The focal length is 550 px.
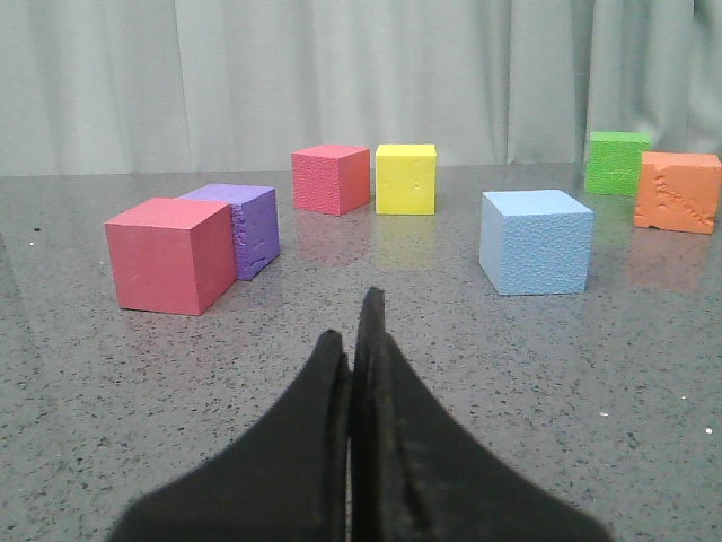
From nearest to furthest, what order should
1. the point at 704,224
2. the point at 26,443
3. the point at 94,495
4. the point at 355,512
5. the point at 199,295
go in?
1. the point at 355,512
2. the point at 94,495
3. the point at 26,443
4. the point at 199,295
5. the point at 704,224

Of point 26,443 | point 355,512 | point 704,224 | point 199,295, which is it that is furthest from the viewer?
point 704,224

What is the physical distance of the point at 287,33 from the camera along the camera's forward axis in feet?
2.40

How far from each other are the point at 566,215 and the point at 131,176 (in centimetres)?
60.5

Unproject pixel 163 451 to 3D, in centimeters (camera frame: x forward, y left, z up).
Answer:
(24.5, 8.8, -9.0)

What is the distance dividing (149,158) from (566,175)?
0.56 metres

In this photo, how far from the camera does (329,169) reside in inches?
21.99

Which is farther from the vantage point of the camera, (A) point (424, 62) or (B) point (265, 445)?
(A) point (424, 62)

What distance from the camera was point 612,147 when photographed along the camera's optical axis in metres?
0.61

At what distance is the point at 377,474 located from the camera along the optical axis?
74mm

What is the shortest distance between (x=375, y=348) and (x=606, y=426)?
7.77 inches

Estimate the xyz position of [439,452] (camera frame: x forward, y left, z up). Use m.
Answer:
(0.069, -0.010, -0.026)

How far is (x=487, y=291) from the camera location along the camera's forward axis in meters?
0.39

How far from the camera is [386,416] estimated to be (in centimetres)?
7.9

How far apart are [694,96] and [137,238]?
0.76 meters

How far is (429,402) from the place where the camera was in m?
0.09

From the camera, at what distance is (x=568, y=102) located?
76.1 centimetres

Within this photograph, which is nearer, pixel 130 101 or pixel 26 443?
pixel 26 443

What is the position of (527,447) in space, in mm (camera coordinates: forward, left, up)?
(242, -72, -88)

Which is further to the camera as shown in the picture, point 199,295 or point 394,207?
point 394,207

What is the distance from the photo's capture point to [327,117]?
2.521 feet

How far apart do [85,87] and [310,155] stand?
387 mm

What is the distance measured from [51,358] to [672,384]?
0.34 meters
